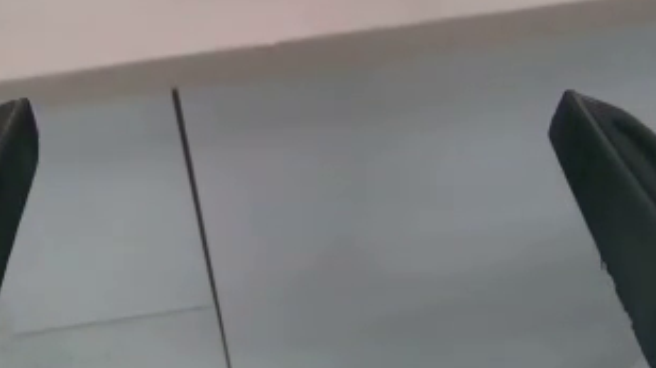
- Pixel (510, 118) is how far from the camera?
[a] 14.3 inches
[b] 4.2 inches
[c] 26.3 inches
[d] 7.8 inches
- [a] 14.3 inches
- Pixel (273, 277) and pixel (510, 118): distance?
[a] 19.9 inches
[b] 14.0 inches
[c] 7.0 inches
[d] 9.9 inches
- [c] 7.0 inches
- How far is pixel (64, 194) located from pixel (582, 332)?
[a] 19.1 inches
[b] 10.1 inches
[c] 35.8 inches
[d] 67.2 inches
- [a] 19.1 inches
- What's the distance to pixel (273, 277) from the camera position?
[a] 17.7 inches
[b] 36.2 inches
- [a] 17.7 inches
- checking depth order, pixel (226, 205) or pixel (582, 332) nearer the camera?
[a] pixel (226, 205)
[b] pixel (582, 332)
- [a] pixel (226, 205)
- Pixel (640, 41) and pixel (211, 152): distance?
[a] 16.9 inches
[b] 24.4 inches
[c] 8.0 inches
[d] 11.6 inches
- [c] 8.0 inches
